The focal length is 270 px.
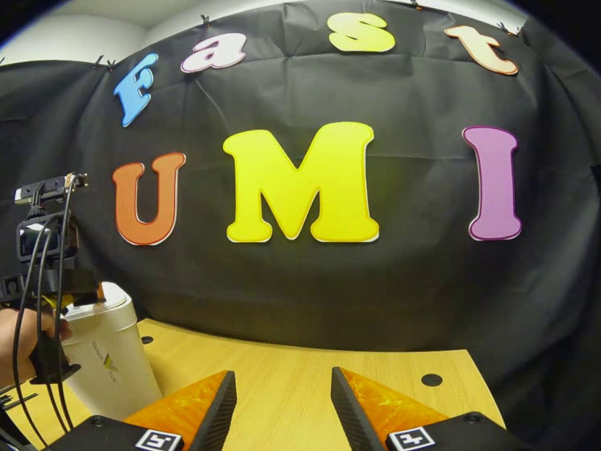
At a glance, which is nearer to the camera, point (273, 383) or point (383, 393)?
point (383, 393)

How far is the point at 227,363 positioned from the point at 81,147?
3.678 feet

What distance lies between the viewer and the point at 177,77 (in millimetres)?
638

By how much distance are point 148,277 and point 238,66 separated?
0.778 meters

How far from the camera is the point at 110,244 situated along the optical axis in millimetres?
719

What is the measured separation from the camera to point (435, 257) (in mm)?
515

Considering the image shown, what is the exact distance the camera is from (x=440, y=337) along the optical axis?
55.5 centimetres

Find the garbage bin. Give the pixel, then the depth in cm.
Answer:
[109,356], 28.8 cm

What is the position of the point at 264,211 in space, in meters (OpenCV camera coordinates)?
(-0.084, -0.037, 0.597)

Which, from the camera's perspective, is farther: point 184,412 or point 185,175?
point 185,175

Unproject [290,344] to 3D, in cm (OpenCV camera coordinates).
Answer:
(-2.4, 37.1, 64.6)

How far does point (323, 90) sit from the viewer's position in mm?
563

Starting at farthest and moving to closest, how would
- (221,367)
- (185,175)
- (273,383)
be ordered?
(185,175) → (221,367) → (273,383)

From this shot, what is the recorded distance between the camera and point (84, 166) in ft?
2.461

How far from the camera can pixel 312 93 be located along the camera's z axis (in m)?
0.568

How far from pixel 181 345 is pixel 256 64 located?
0.956 metres

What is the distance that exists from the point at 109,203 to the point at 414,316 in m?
1.015

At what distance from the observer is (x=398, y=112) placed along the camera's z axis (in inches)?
20.59
